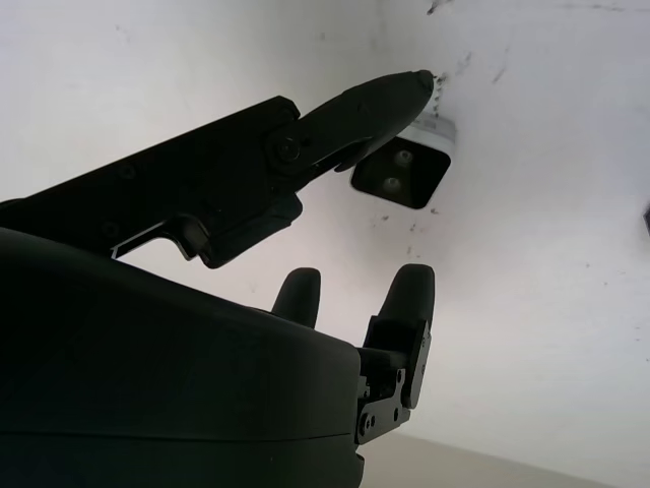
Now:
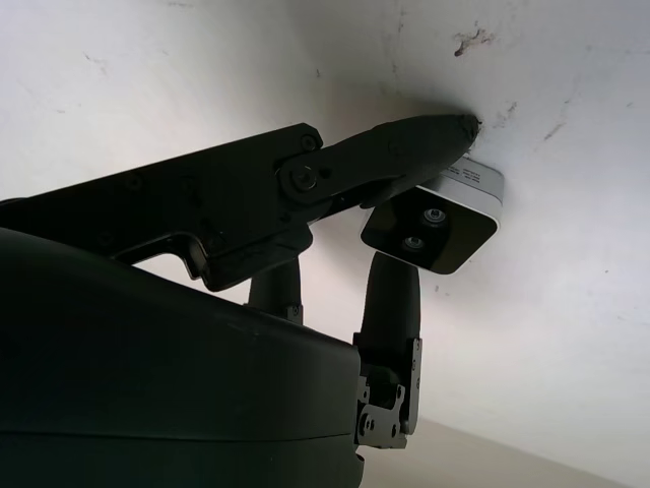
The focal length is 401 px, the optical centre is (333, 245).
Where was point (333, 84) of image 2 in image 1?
[334, 44]
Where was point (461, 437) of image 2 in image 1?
[429, 446]
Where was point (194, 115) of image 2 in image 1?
[208, 81]
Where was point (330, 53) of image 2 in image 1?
[335, 16]
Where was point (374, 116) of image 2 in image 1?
[365, 71]
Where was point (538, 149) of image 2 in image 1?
[489, 93]
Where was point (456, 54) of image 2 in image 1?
[428, 13]
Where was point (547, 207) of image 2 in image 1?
[498, 147]
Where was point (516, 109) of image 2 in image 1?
[472, 57]
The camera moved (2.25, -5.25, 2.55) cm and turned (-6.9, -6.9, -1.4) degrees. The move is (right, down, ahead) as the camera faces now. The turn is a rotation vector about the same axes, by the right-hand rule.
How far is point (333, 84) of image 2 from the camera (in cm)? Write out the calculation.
Same point in image 1: (334, 44)
Lens distortion: small
Without the rotation = (334, 44) rotated by (6.9, 6.9, 1.4) degrees = (390, -22)
Shift in y = -22 - 84 = -106 px
Pixels from centre = -22 - 245 = -267 px
Depth = (focal length * move down - pixels from centre * move ahead) / shift = (401 * (-5.25) - (-267) * 2.55) / (-106) = (-2105.25 - (-680.85)) / (-106) = -1424.4 / (-106) = 13.4 cm
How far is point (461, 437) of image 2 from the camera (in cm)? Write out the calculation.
Same point in image 1: (429, 446)
Lens distortion: small
Without the rotation = (429, 446) rotated by (6.9, 6.9, 1.4) degrees = (471, 397)
Shift in y = 397 - 437 = -40 px
Pixels from centre = 397 - 245 = 152 px
Depth = (focal length * move down - pixels from centre * move ahead) / shift = (401 * (-5.25) - 152 * 2.55) / (-40) = (-2105.25 - 387.6) / (-40) = -2492.85 / (-40) = 62.3 cm
